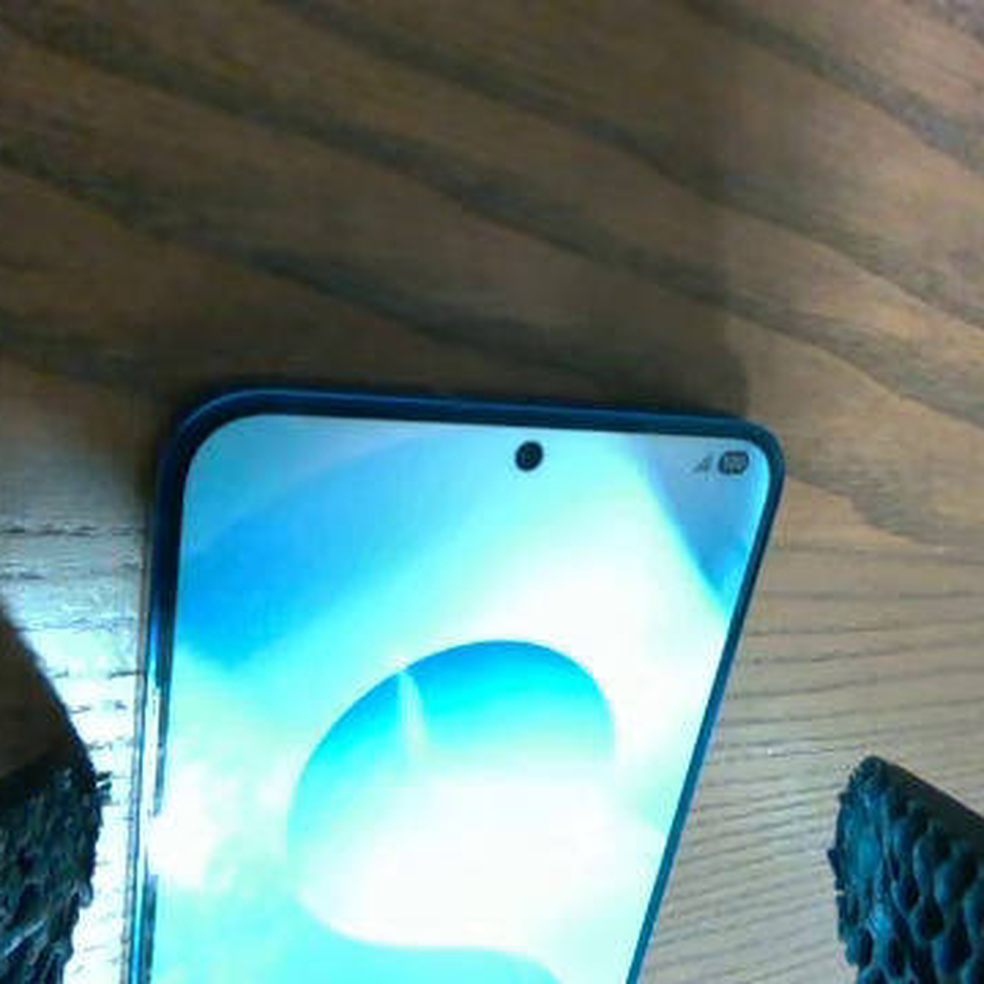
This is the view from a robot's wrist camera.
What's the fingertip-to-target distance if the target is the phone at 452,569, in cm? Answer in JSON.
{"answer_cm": 2.5}
